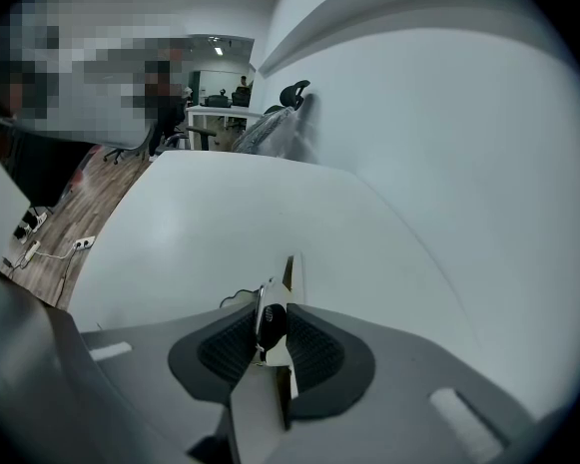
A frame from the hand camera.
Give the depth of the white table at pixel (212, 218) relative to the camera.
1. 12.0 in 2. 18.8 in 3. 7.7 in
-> 3.
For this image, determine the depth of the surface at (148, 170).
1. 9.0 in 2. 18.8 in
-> 1.
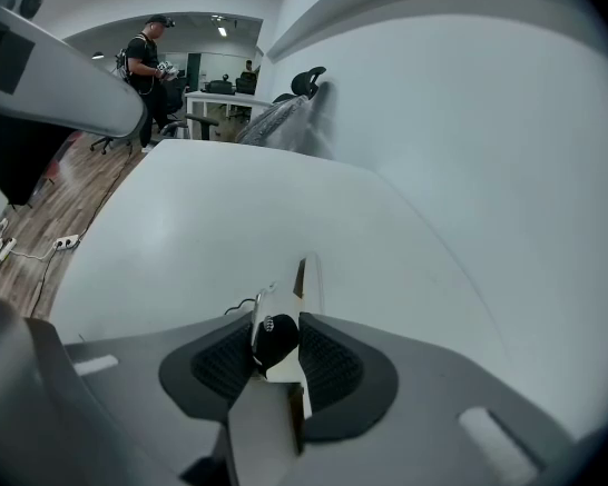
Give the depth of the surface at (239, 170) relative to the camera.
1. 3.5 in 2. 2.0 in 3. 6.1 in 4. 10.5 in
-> 4.
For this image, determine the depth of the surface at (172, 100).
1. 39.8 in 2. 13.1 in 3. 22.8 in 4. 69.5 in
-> 4.
